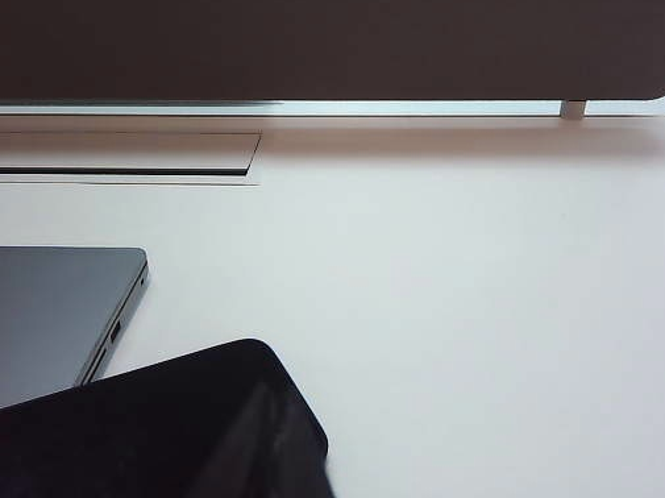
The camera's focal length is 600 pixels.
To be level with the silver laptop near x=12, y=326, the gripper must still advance 168 mm.
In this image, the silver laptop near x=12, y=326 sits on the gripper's left.
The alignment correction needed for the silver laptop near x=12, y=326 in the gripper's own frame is 167 mm to the left and 153 mm down.
